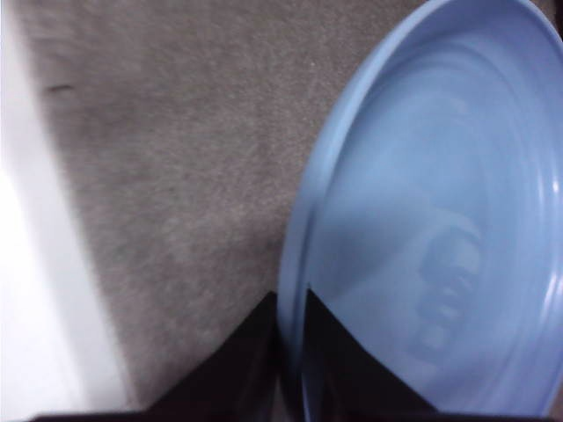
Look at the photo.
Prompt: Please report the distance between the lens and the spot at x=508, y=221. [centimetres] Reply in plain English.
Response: The spot at x=508, y=221 sits 19.3 cm from the camera.

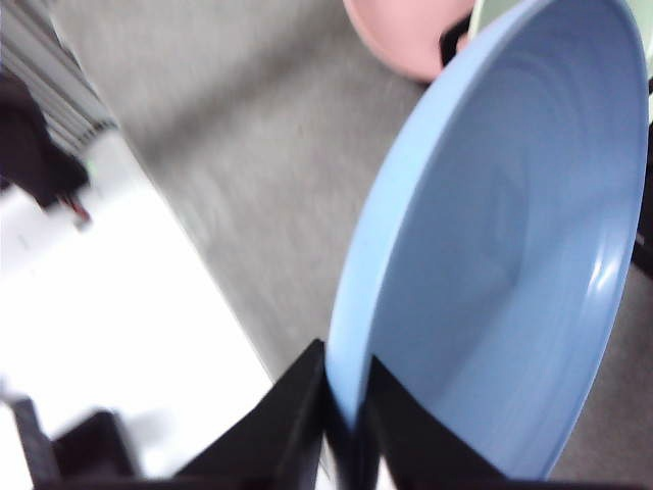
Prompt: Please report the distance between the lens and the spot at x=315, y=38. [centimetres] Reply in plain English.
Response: The spot at x=315, y=38 sits 53.2 cm from the camera.

